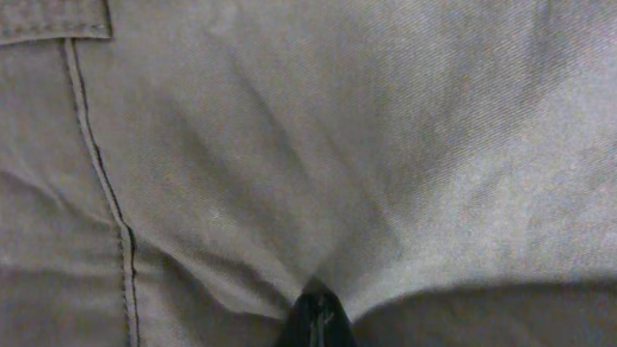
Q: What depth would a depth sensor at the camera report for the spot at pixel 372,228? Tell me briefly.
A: Depth: 9.9 cm.
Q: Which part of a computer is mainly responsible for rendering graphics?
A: The GPU
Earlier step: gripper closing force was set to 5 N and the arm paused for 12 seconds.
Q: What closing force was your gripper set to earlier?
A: 5 N
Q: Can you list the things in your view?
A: I can see a grey-brown garment with stitched seams and the dark tip of a gripper.
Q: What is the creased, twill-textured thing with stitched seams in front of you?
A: A piece of clothing
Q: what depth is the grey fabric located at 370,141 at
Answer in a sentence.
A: I'd estimate 9.6 cm.
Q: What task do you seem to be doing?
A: I seem to be handling a piece of clothing, perhaps to pick it up or fold it.
